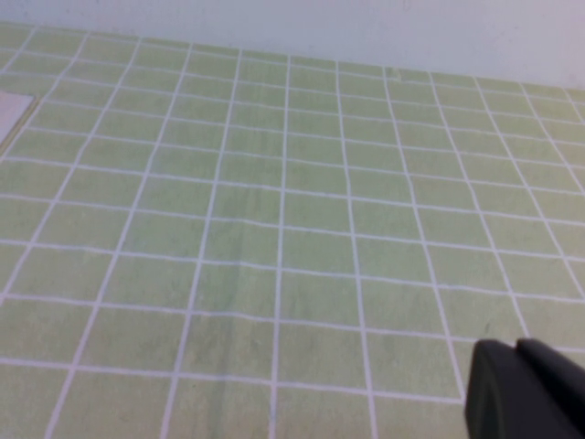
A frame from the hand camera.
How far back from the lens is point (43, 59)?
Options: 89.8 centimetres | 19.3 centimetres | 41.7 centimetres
41.7 centimetres
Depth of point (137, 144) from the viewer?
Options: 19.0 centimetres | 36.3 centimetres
36.3 centimetres
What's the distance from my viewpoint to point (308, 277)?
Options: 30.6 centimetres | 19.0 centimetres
30.6 centimetres
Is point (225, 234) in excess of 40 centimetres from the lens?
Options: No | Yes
No
